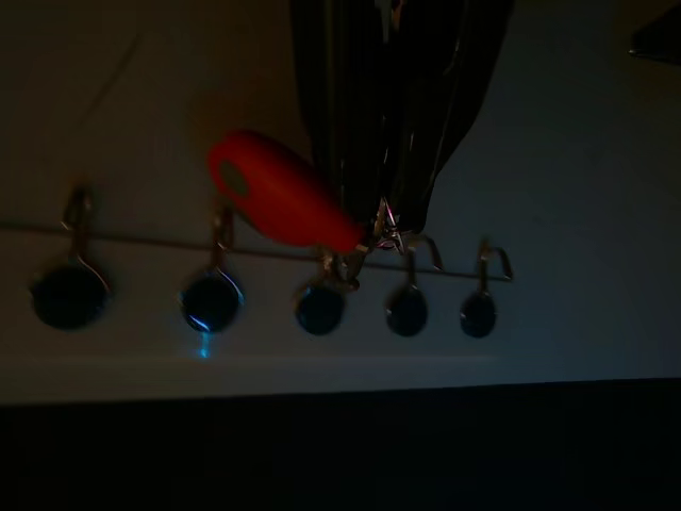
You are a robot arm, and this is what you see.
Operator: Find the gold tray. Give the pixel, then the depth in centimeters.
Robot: Gold tray not found.
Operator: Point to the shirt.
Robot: Shirt not found.
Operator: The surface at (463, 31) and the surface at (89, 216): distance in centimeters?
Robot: 11
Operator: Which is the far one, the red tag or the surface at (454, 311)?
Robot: surface at (454, 311)
